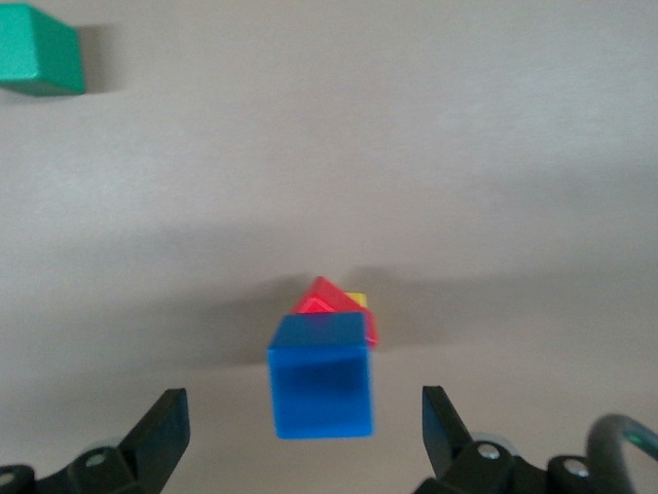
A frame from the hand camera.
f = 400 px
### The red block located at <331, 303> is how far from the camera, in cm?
24.3 cm.

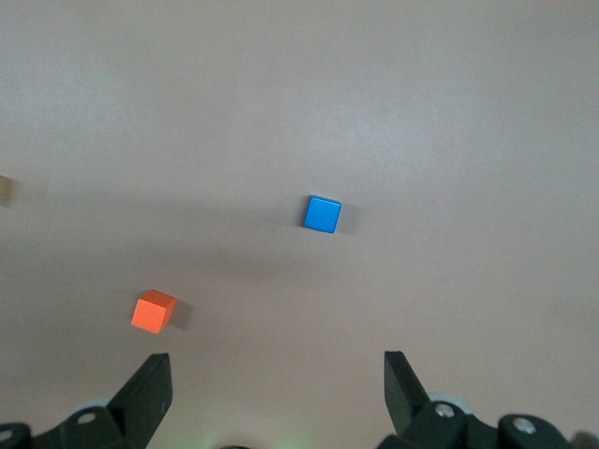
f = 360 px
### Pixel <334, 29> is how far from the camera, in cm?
57.2 cm.

